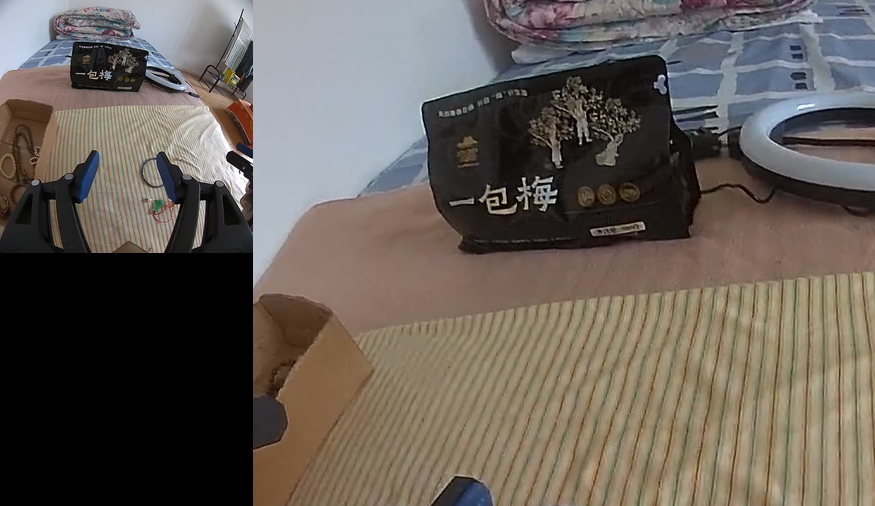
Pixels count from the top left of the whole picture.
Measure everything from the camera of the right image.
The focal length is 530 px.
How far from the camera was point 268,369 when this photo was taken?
47.4cm

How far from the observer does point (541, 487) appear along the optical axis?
0.28 meters

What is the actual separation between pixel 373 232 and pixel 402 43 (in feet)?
1.69

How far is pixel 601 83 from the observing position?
40.1 centimetres

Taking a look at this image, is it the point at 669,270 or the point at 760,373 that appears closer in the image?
the point at 760,373

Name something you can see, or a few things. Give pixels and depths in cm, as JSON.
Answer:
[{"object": "box", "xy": [298, 384], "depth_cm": 35.2}]

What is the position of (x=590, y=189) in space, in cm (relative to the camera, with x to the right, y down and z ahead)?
(2.1, -5.1, 43.2)

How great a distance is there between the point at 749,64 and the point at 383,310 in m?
0.68

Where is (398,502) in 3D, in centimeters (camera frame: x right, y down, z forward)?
(-11.4, 15.0, 30.3)

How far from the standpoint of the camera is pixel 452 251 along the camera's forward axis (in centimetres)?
54.1

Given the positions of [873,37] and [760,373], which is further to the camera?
[873,37]

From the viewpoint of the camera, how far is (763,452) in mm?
245

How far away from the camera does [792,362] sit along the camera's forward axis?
281 mm

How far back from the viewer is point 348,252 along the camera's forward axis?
0.64 m

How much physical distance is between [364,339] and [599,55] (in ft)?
2.79

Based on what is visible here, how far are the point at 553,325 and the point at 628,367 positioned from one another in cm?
7.8

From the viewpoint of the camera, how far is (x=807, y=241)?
0.38 meters

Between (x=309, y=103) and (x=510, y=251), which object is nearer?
(x=510, y=251)
